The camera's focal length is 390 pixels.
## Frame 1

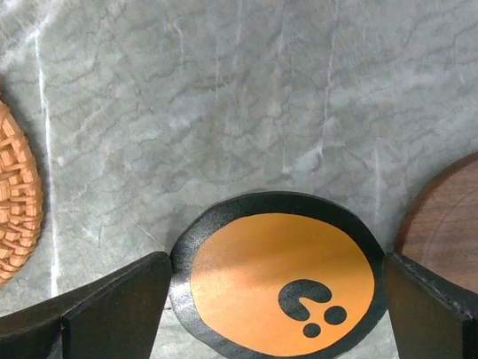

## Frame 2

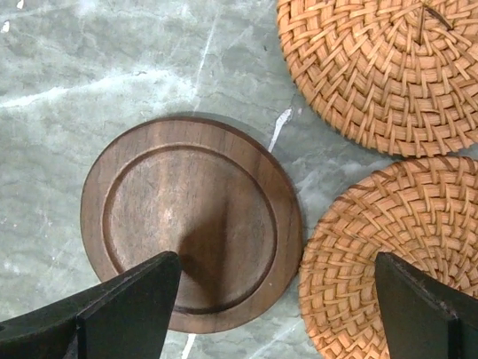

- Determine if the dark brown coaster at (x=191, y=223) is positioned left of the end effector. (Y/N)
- Y
